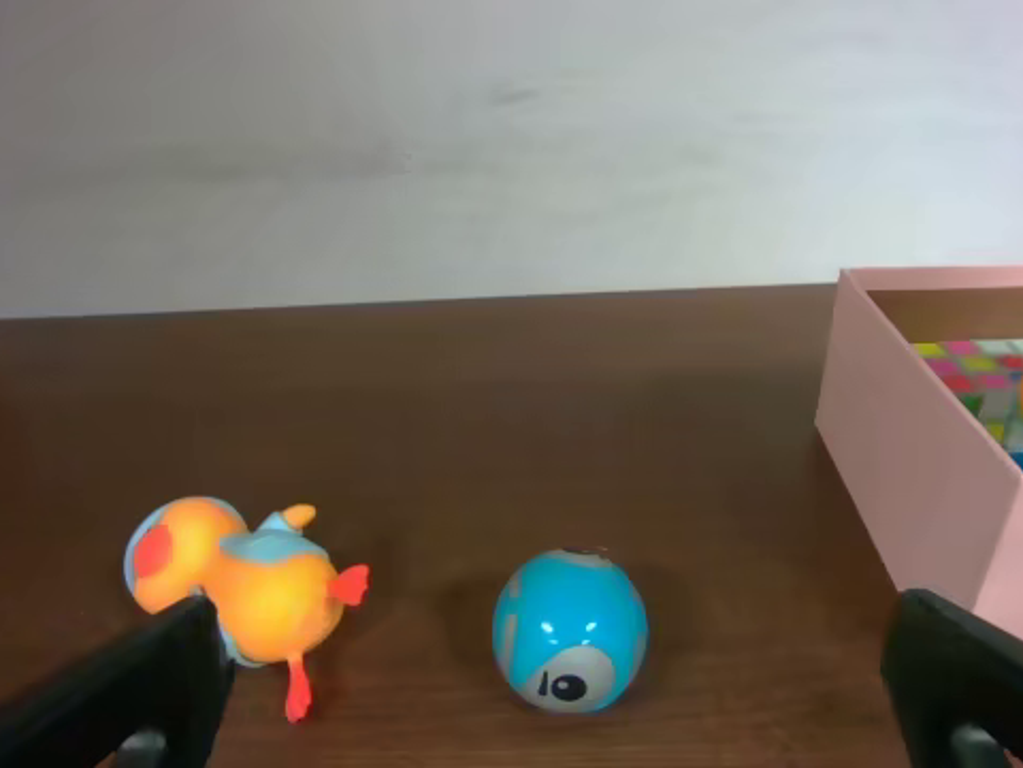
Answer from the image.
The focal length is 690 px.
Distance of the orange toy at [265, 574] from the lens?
27.3 cm.
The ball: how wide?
5.6 cm.
